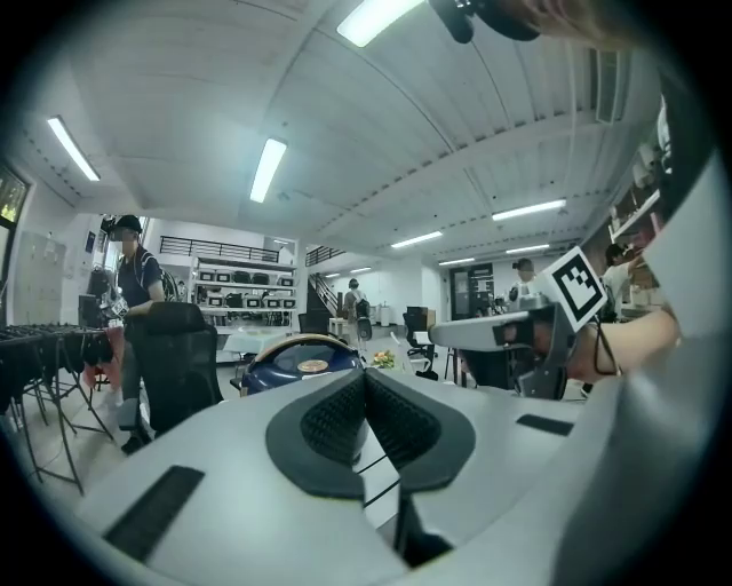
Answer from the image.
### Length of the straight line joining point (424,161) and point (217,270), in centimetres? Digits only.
352

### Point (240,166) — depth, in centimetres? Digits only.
162

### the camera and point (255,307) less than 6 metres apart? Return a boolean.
True

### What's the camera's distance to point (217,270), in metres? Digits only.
2.38

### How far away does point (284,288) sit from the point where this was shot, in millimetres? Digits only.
3176

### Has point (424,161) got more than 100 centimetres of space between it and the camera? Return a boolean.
True

